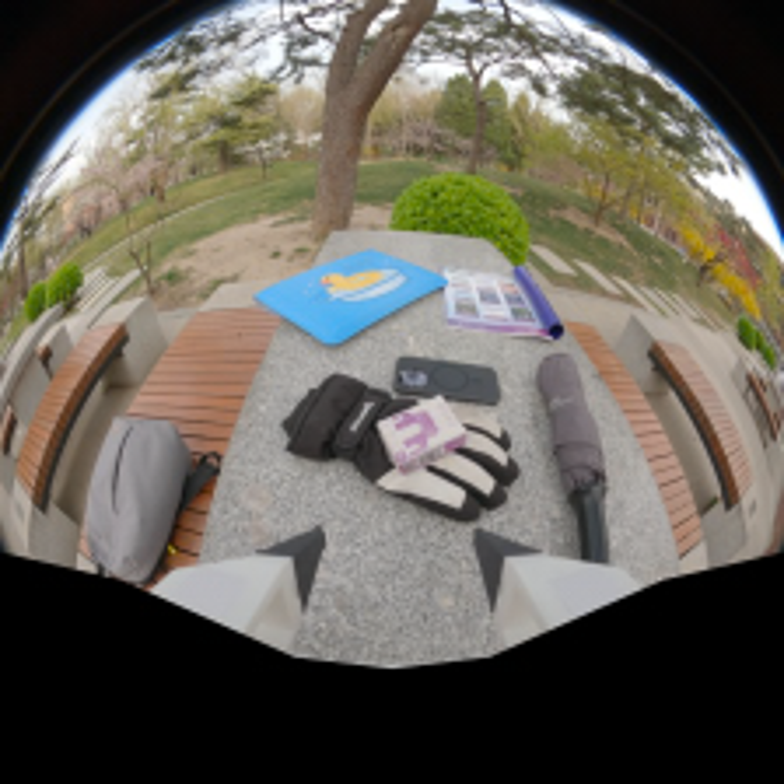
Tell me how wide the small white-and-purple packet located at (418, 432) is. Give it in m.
Around 0.073 metres across.
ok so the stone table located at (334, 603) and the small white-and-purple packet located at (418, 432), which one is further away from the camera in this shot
The small white-and-purple packet is deeper.
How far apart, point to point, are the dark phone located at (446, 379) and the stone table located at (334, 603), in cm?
Close to 31.0 centimetres.
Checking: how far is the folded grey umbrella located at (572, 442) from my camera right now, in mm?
Roughly 299 millimetres.
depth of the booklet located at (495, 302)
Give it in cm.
Roughly 60.0 centimetres.
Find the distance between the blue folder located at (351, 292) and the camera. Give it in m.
Roughly 0.550 metres from the viewpoint.
